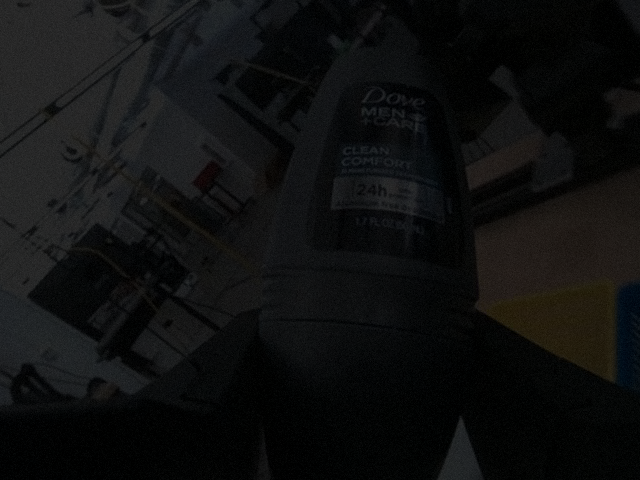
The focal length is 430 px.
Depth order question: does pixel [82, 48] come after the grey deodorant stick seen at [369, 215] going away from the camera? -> yep
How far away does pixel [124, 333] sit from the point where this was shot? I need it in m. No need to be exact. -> 2.7
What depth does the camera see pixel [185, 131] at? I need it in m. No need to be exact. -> 4.7
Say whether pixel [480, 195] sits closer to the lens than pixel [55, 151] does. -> yep
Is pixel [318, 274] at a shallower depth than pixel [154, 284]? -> yep
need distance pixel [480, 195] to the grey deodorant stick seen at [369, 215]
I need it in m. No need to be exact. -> 0.6
